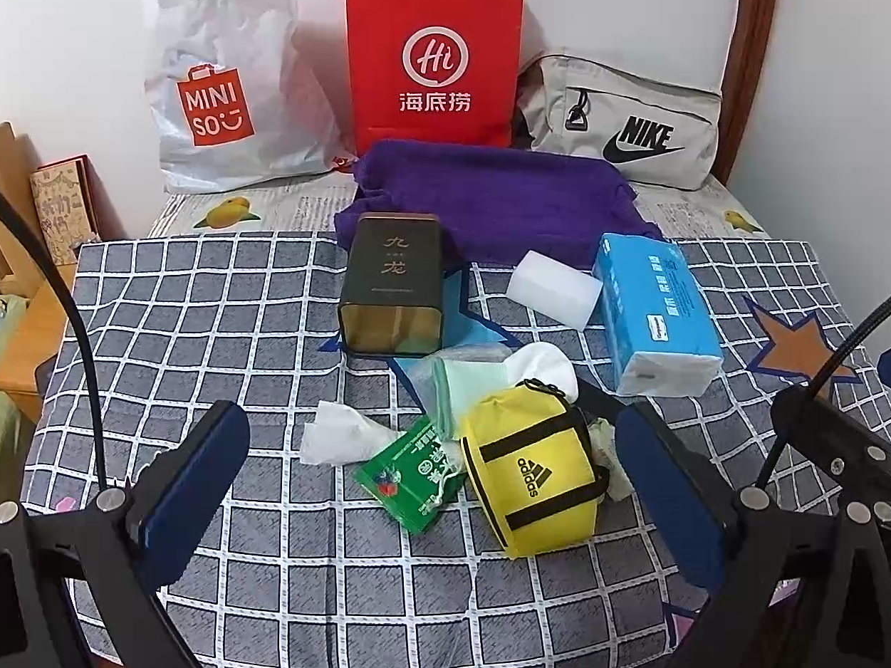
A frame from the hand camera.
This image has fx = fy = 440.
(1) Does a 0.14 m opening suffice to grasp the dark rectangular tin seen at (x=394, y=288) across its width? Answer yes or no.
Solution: Yes.
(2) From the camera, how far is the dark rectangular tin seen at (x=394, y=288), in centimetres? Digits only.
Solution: 33.2
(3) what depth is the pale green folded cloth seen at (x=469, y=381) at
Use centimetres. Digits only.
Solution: 31.4
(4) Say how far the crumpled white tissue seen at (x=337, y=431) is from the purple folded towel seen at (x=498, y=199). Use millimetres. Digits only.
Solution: 364
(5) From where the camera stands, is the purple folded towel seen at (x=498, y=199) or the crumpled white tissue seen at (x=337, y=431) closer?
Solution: crumpled white tissue
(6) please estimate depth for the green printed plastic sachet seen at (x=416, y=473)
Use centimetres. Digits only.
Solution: 26.6
